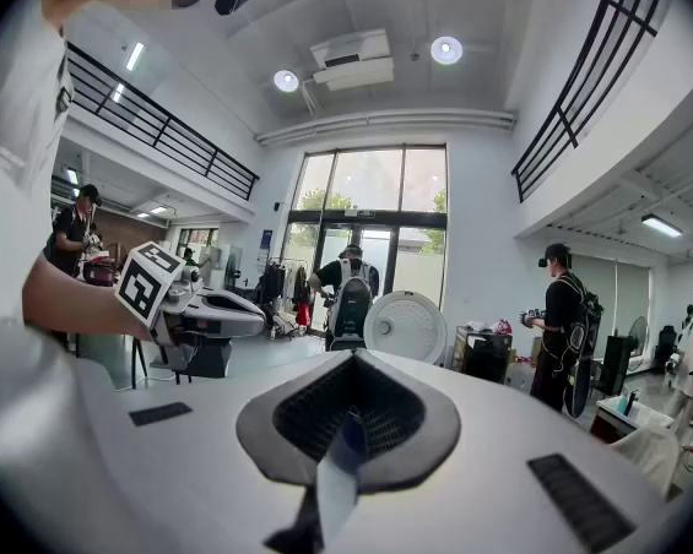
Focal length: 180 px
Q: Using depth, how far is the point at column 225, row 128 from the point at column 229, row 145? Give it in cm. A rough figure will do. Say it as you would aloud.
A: forty-six centimetres
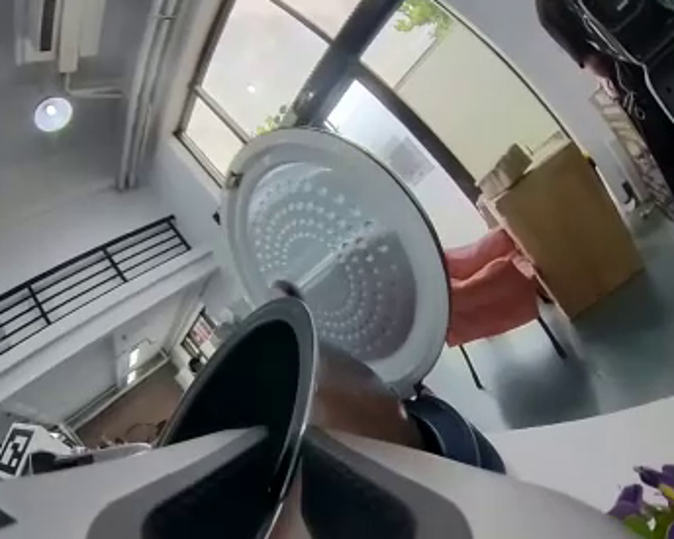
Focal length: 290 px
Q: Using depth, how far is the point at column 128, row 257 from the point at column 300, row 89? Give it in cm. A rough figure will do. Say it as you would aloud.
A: three hundred eighty-eight centimetres
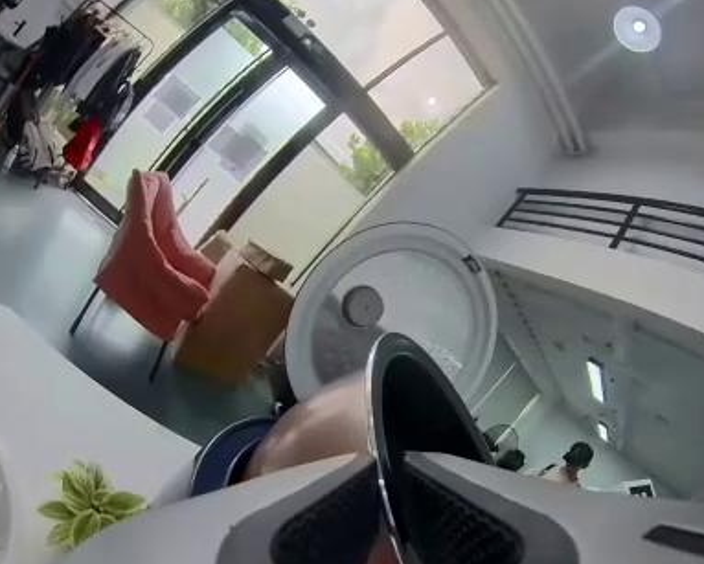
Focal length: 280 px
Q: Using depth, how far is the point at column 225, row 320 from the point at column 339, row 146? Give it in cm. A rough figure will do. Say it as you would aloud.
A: two hundred forty-two centimetres
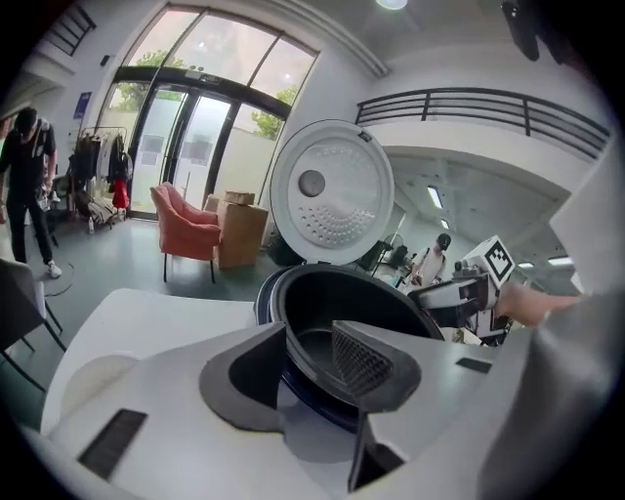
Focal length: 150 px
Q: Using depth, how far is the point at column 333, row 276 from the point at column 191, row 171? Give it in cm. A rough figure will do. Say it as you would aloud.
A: three hundred twenty-two centimetres
